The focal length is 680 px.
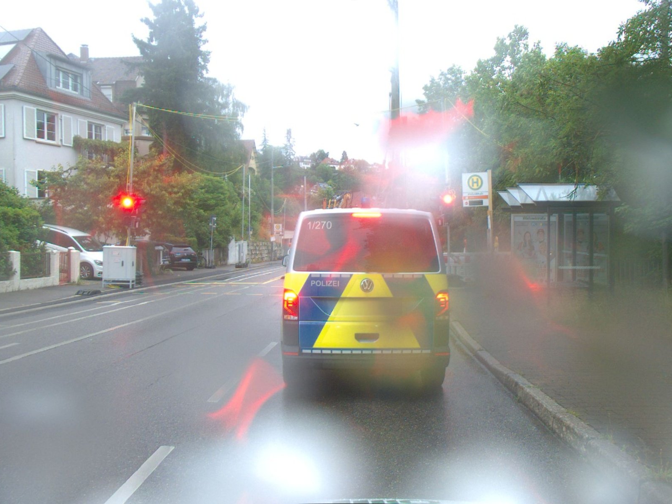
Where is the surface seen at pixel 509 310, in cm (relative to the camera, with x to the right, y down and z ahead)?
(388, 124, 1508)

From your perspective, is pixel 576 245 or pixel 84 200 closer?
pixel 576 245

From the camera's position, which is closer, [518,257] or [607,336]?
[607,336]

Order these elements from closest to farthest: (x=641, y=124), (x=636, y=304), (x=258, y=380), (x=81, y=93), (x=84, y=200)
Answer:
(x=258, y=380) < (x=636, y=304) < (x=641, y=124) < (x=84, y=200) < (x=81, y=93)

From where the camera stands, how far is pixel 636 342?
1023 centimetres

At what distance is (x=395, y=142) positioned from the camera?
58.1 metres

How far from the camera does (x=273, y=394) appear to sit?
6.97 m

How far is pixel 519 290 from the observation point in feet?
68.6

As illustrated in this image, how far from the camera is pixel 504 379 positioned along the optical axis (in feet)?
26.7

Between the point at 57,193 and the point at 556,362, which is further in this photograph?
the point at 57,193

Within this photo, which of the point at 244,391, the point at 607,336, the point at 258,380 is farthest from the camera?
the point at 607,336

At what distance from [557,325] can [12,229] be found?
15.9 metres

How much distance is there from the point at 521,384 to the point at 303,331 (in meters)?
2.47

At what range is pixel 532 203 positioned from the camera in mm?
15984

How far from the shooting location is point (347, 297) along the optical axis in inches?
276

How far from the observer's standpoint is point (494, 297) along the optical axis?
1841 cm

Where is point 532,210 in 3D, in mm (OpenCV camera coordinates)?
(5506, -1105, 18904)

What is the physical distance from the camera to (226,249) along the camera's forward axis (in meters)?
45.2

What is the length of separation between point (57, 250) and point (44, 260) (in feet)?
15.9

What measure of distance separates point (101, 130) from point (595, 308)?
34576 millimetres

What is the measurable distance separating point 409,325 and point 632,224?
45.7 ft

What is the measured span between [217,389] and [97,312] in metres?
8.92

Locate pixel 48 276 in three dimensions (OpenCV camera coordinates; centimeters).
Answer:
(-929, 75, 2210)
